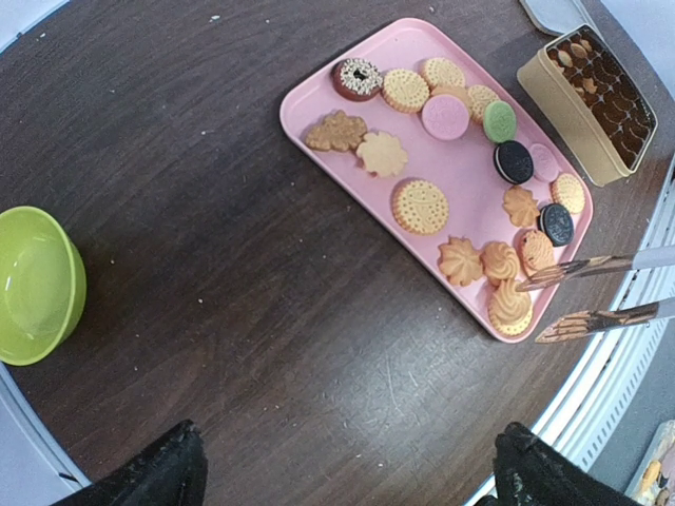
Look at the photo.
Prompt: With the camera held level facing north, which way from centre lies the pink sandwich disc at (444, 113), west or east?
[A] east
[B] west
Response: A

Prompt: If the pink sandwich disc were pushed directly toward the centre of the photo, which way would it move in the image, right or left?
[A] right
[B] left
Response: B

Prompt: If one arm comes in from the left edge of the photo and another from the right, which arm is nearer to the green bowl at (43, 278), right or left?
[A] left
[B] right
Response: A

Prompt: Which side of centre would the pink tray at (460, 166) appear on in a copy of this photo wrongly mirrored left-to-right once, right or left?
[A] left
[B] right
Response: A

